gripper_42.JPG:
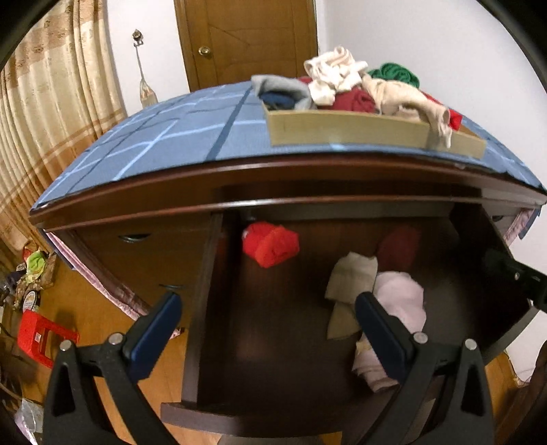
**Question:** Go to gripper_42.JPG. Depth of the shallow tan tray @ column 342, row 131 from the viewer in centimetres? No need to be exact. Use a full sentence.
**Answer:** Judging by eye, the shallow tan tray @ column 342, row 131 is 15 centimetres from the camera.

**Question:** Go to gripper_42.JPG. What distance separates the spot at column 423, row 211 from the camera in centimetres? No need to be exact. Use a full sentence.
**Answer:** Seen from the camera, the spot at column 423, row 211 lies at a depth of 29 centimetres.

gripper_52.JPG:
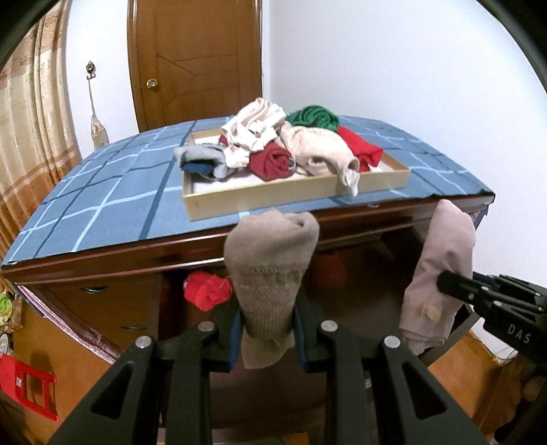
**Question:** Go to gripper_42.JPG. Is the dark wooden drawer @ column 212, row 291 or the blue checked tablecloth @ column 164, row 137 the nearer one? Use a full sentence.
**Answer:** Between the dark wooden drawer @ column 212, row 291 and the blue checked tablecloth @ column 164, row 137, the one closer to the camera is the dark wooden drawer.

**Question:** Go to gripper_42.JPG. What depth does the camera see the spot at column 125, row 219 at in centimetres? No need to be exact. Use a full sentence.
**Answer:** Looking through the camera, the spot at column 125, row 219 is about 21 centimetres away.

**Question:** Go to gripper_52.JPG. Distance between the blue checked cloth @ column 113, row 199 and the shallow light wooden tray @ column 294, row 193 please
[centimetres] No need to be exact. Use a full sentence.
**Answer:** Between the blue checked cloth @ column 113, row 199 and the shallow light wooden tray @ column 294, row 193, the distance is 26 centimetres.

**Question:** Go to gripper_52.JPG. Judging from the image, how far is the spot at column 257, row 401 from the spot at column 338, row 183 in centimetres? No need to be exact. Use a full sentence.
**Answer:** A string stretched from the spot at column 257, row 401 to the spot at column 338, row 183 would measure 27 centimetres.

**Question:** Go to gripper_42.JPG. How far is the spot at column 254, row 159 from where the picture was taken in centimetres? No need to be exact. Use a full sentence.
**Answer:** The estimated depth of the spot at column 254, row 159 from the camera is 16 centimetres.

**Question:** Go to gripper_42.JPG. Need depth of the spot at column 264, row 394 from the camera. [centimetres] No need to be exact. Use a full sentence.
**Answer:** The spot at column 264, row 394 appears at a camera distance of 16 centimetres.

